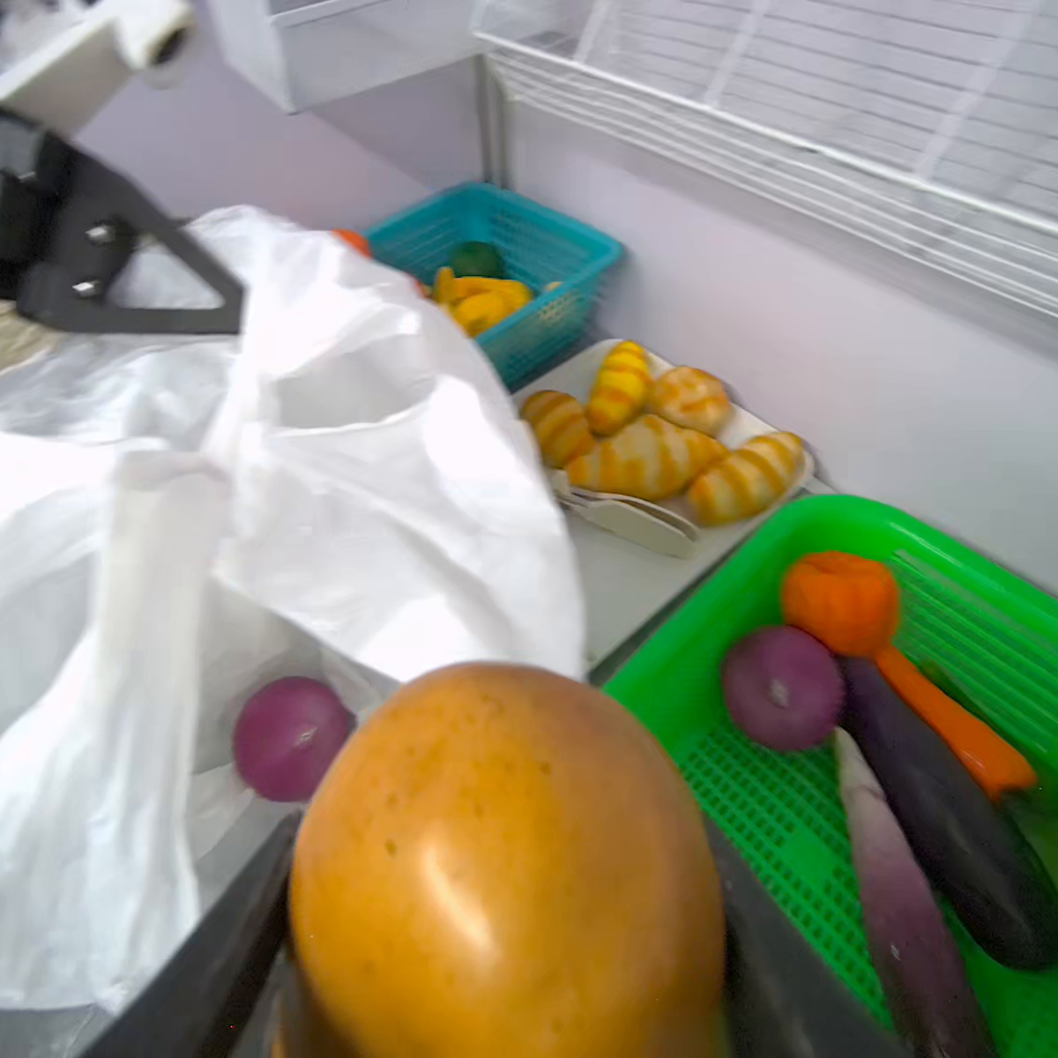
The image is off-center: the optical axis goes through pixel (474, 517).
[request] If the camera's axes are x right, y up, z backward, what are the coordinates of the dark eggplant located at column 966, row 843 relative to the camera, in centimetres?
[reply] [26.2, -17.2, -32.6]
[request] Please state where the carrot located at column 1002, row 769 is relative to the camera as three numbers (x, y, z) in centimetres, using axes x right, y up, z backward.
[reply] [30.6, -14.6, -35.5]
